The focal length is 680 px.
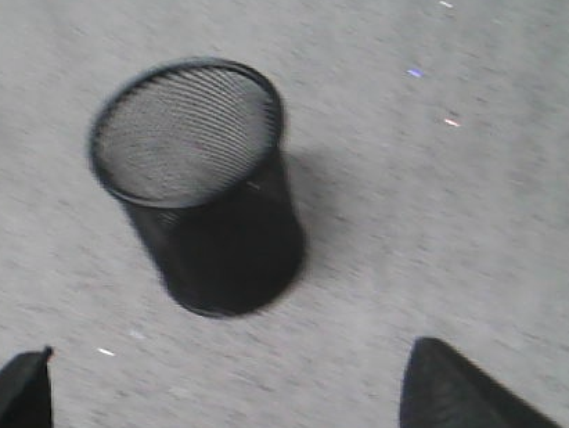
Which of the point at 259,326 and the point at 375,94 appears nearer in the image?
the point at 259,326

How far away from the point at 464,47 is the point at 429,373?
14.73 inches

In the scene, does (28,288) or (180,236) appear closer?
(180,236)

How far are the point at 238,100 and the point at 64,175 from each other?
0.16m

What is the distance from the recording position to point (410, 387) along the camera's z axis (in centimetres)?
11.1

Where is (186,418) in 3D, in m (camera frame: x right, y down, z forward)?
(-0.045, 0.094, 0.310)

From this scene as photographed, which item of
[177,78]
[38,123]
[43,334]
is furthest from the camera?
[38,123]

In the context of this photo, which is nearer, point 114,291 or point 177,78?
point 177,78

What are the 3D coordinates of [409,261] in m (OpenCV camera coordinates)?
(0.063, 0.024, 0.349)

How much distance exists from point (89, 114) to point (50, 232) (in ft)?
0.33

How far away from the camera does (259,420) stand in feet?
1.00

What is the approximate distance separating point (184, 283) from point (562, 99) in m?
0.24

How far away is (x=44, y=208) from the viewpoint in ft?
1.33

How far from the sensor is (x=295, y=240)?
343 millimetres

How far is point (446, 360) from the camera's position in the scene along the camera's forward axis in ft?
0.34

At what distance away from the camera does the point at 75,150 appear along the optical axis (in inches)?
17.10

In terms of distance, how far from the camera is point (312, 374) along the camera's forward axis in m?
0.32

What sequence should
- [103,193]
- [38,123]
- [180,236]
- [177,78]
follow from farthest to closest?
[38,123], [103,193], [177,78], [180,236]

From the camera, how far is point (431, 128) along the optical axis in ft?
1.32

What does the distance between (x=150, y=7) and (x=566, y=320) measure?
1.227ft

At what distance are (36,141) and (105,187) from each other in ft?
0.62

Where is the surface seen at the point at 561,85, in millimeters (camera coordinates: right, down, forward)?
(159, -75, 410)

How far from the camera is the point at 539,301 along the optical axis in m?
0.33
